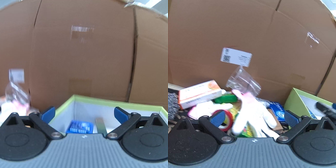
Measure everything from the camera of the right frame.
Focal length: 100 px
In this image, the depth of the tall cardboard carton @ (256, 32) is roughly nine inches.
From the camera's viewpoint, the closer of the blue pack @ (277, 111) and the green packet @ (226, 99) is the green packet.
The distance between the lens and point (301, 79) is thirteen inches.
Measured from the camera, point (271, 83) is twelve inches away.
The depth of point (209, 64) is nine inches.
